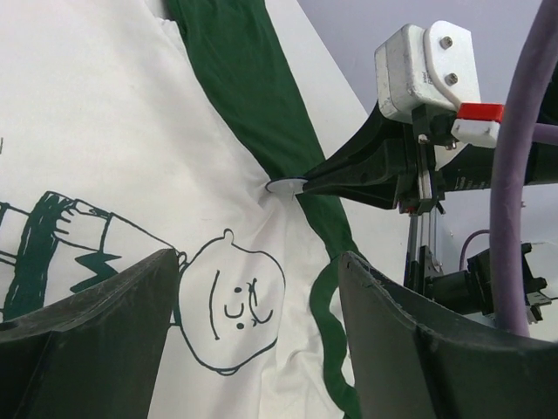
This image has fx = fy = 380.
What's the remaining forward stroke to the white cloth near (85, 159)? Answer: roughly 8.3 centimetres
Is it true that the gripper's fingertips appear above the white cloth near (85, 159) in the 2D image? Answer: no
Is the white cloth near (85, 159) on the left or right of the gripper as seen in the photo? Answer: left
